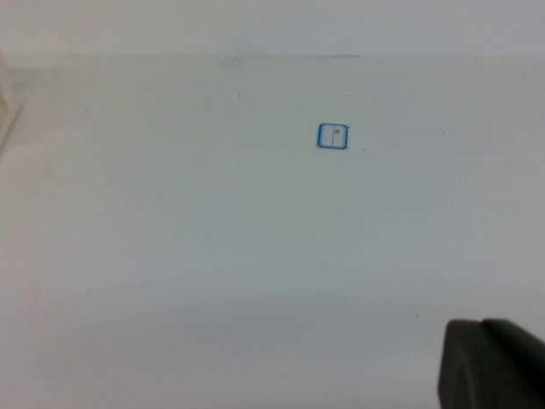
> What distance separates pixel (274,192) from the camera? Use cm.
31.3cm
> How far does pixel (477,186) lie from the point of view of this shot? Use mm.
323mm
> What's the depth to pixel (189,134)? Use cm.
35.2cm
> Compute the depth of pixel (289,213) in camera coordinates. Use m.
0.301m
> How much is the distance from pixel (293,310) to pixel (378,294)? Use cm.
4.4cm
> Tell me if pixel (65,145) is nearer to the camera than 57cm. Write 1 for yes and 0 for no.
1
